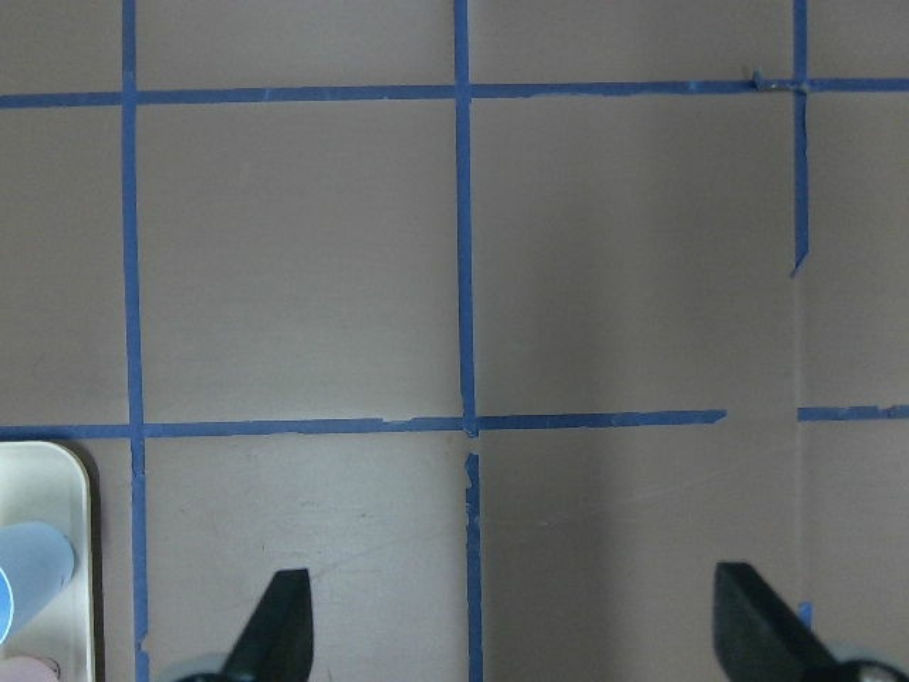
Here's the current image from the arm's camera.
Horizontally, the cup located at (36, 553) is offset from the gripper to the left.
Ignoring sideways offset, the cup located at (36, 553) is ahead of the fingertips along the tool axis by 26cm.
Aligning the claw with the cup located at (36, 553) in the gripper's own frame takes 29cm left and 11cm down.
